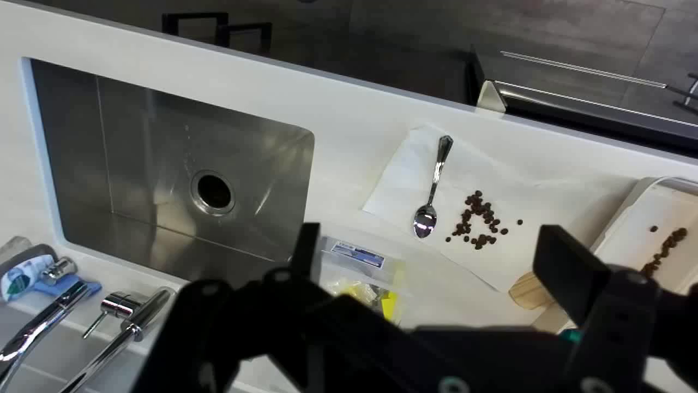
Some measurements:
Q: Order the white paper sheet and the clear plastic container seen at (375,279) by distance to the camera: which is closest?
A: The white paper sheet, I think.
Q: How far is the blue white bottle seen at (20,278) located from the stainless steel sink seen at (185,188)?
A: Estimated: 46.2 cm.
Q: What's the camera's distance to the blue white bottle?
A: It's 89.8 cm away.
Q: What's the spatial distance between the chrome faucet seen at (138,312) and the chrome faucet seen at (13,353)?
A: Around 24.5 cm, point to point.
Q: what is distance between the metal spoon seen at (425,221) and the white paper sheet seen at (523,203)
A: Roughly 14.7 cm in a straight line.
